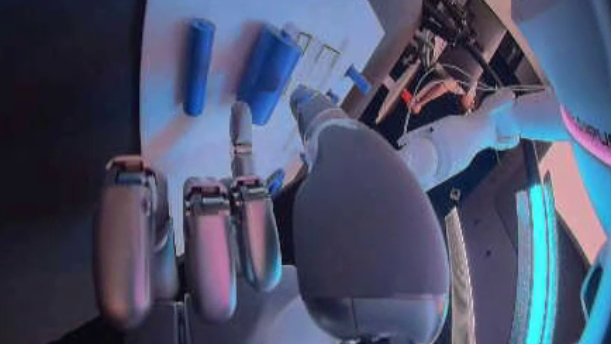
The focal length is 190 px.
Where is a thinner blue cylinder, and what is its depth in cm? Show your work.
Position in the image: (196, 65)
Endpoints: (190, 116), (203, 19)
Size in pixels = √((203 − 190)² + (116 − 19)²) = 98 px
Real size ≈ 5.1 cm
Distance from the camera = focal length × real size / size in pixels = 190 × 5.1 / 98 = 9.9 cm
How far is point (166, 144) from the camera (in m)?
0.135
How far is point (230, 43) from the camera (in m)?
0.120
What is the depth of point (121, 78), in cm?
8.2
